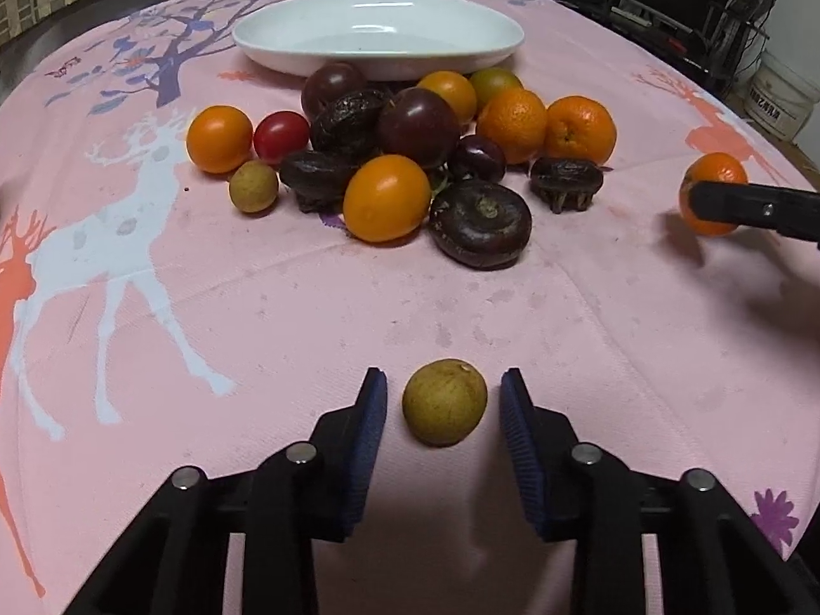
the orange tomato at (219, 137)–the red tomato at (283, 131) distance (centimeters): 3.4
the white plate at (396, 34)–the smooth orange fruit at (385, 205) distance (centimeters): 27.3
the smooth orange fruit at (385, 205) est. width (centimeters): 3.4
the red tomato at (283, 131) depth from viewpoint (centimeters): 17.7
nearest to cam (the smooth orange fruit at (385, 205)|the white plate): smooth orange fruit
